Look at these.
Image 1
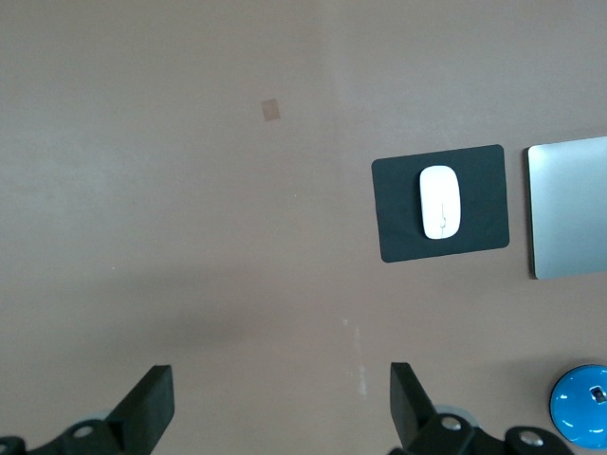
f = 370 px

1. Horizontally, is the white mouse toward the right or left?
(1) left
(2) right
(2) right
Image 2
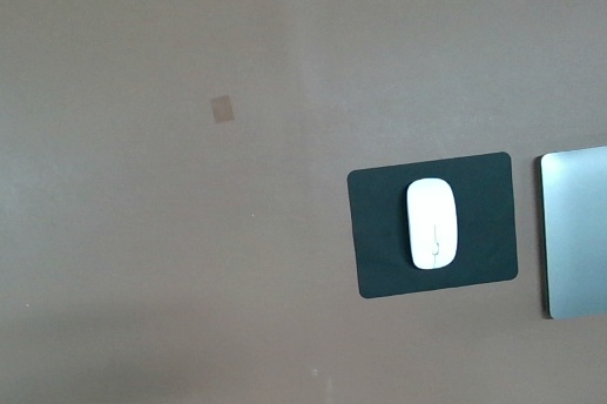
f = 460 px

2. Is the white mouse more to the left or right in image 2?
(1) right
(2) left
(1) right
